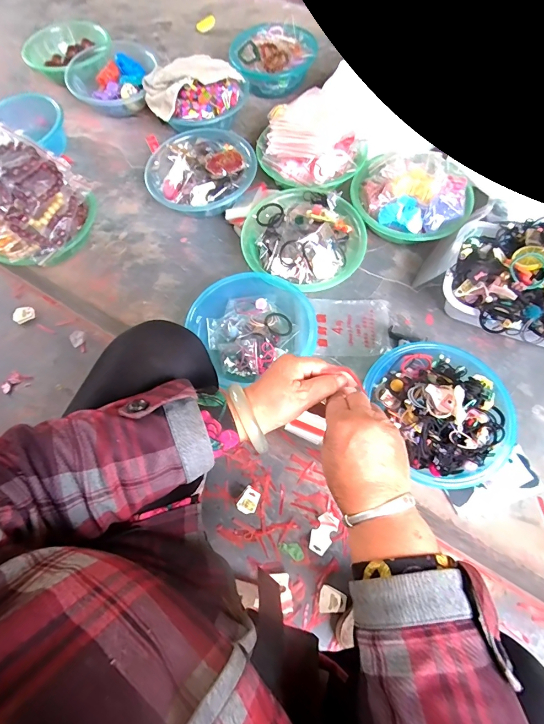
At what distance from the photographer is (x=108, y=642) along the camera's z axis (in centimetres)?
18.2

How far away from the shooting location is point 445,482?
0.524 meters

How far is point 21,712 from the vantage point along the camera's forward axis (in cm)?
14.2

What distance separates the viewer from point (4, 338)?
92.2 centimetres

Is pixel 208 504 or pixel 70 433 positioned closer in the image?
pixel 70 433

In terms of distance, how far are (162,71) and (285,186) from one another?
0.409m

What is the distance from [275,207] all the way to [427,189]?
0.958 feet

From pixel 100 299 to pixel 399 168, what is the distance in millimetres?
668

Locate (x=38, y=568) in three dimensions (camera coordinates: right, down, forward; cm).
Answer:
(-13.9, 12.3, 21.1)

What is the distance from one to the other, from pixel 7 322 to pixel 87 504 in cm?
87.4

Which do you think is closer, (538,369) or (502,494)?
(502,494)

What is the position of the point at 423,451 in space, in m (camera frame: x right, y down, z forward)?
(0.225, 0.134, 0.533)

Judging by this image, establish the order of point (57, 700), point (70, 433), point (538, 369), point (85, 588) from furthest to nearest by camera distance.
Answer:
point (538, 369)
point (70, 433)
point (85, 588)
point (57, 700)

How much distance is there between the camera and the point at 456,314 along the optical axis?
0.685 metres

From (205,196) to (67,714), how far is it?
0.772m

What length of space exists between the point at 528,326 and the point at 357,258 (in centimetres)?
30.6

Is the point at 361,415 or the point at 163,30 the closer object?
the point at 361,415

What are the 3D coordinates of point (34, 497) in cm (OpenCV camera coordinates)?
(-18.5, 10.6, 27.6)

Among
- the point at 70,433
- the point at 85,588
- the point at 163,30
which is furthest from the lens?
the point at 163,30

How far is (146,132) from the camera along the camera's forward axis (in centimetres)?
91.2

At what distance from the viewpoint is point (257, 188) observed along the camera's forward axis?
786mm

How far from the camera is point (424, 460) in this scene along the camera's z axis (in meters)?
0.566

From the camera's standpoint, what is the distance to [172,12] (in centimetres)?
114.5
